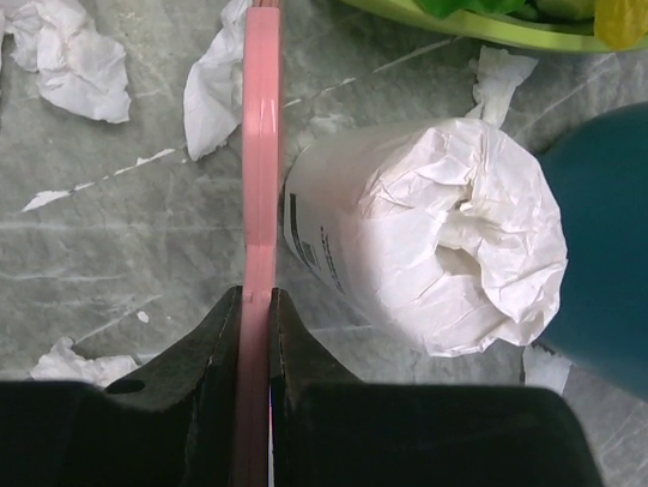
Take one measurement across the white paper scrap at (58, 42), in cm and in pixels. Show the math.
Real size: about 4.1 cm
Endpoints: (30, 70), (88, 14)
Size in the image = sqrt((88 - 30)^2 + (70 - 14)^2) = 81 px
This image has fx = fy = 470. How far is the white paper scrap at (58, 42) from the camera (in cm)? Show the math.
Depth = focal length * real size / size in the image = 470 * 4.1 / 81 = 23.8 cm
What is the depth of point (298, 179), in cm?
27.8
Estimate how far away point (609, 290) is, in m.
0.273
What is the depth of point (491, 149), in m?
0.210
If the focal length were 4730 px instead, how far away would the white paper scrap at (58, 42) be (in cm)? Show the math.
Depth = focal length * real size / size in the image = 4730 * 4.1 / 81 = 239.4 cm
